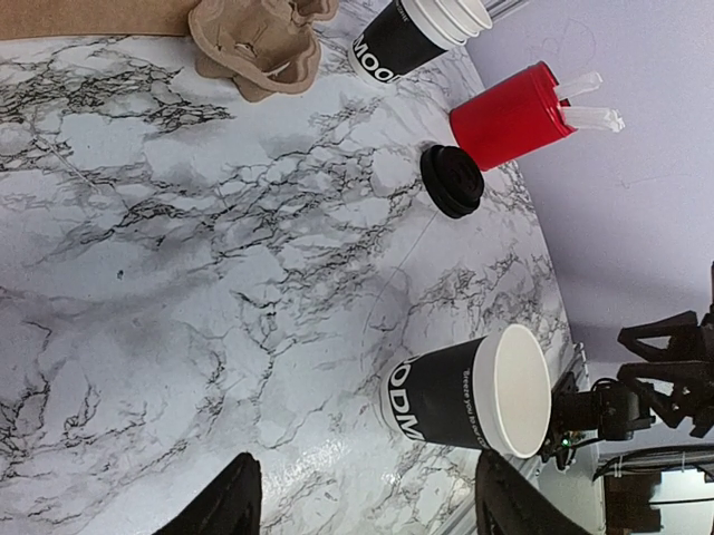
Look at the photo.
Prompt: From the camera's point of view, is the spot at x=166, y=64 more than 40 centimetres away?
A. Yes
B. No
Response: B. No

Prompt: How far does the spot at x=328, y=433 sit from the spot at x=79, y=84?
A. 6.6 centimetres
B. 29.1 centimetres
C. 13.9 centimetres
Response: B. 29.1 centimetres

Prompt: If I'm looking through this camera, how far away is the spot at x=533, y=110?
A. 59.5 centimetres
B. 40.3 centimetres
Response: B. 40.3 centimetres

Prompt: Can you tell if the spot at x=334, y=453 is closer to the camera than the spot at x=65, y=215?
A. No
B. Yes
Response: A. No

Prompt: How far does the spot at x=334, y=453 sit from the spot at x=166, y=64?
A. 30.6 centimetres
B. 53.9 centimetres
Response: A. 30.6 centimetres

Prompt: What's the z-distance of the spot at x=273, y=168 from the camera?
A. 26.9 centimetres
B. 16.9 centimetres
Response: A. 26.9 centimetres

